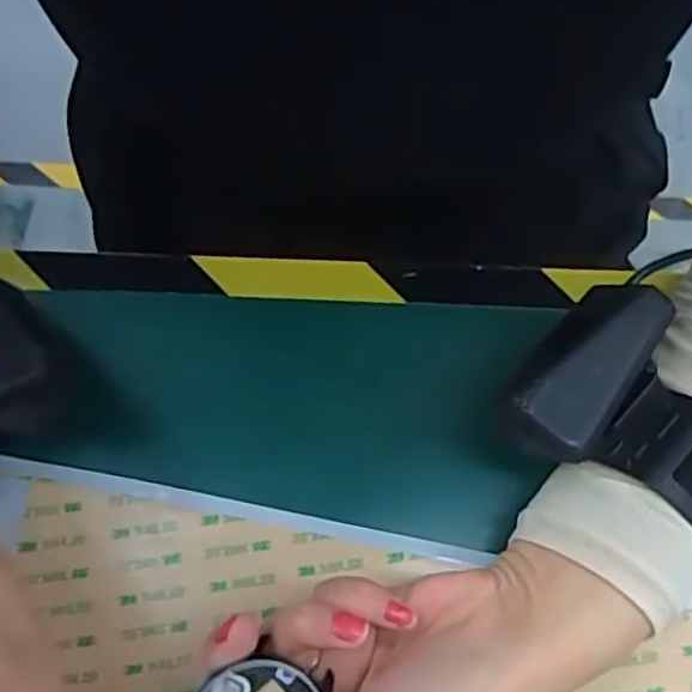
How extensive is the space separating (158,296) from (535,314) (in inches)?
6.28

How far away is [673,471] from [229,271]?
19.5 cm

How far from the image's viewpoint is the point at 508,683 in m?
0.216

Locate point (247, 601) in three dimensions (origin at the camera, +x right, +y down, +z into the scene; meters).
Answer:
(-0.038, 0.100, 0.294)

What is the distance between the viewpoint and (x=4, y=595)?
23.5cm

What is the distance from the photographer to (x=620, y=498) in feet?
0.802

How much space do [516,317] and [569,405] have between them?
0.082 meters

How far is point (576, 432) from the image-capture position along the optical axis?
0.802 feet

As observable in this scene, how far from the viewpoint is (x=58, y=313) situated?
0.331 metres

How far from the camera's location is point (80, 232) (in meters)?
1.239

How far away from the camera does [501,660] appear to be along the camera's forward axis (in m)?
0.220

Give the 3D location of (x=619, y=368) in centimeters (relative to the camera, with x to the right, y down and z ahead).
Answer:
(9.2, 0.8, 25.4)

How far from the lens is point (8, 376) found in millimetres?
266

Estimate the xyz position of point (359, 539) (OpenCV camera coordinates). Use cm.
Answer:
(0.6, 7.7, 29.9)

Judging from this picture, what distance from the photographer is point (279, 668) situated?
0.806 feet

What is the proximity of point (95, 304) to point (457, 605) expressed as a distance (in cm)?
19.6
